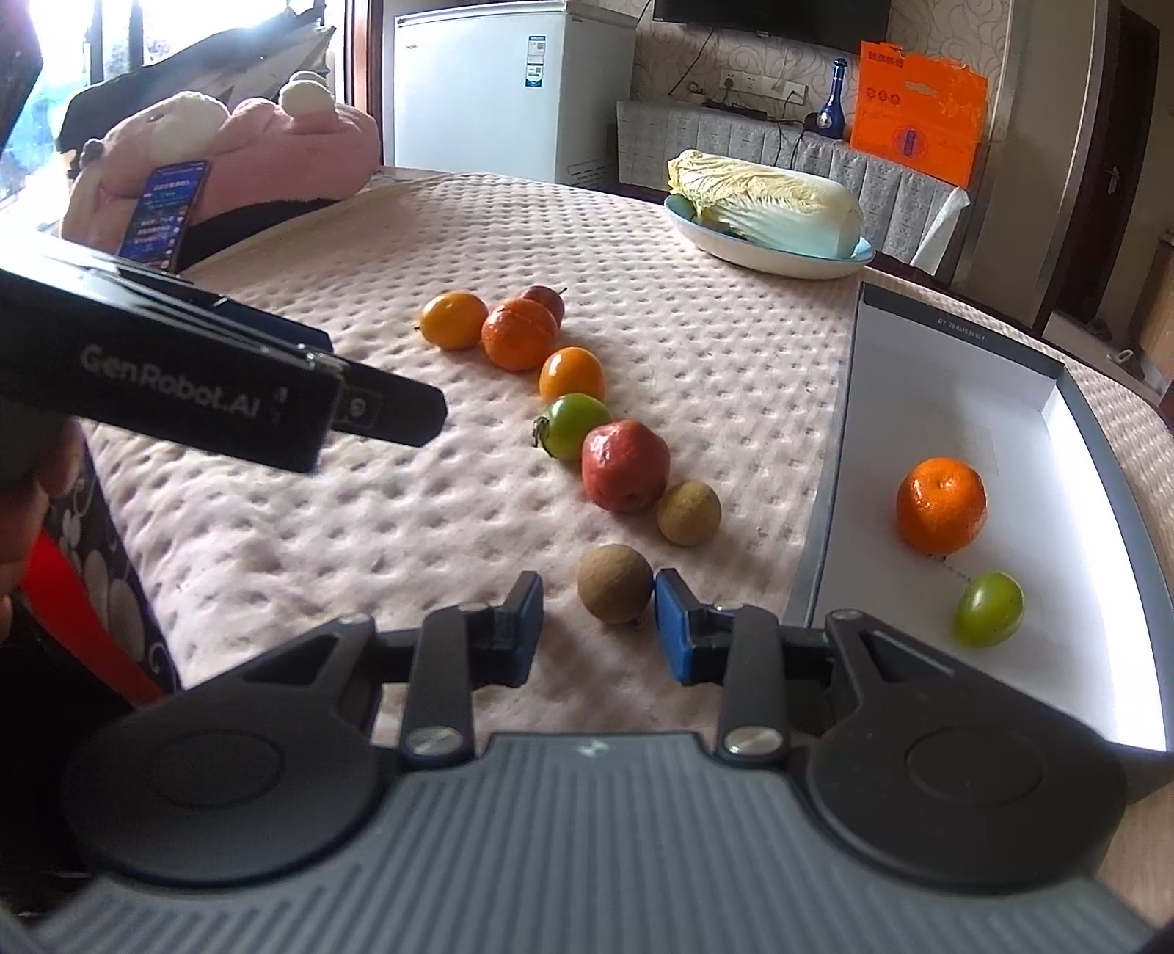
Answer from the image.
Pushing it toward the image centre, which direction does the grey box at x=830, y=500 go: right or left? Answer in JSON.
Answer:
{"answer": "left"}
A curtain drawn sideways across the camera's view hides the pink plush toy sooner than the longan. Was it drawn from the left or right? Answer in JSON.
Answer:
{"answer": "left"}
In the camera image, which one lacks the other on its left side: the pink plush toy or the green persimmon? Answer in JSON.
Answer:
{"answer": "the pink plush toy"}
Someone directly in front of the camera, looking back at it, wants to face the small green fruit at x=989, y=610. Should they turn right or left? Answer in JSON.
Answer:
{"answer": "left"}
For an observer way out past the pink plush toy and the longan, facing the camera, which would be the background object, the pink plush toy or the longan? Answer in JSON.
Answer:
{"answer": "the longan"}
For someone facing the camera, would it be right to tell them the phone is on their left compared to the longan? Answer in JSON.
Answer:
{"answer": "no"}
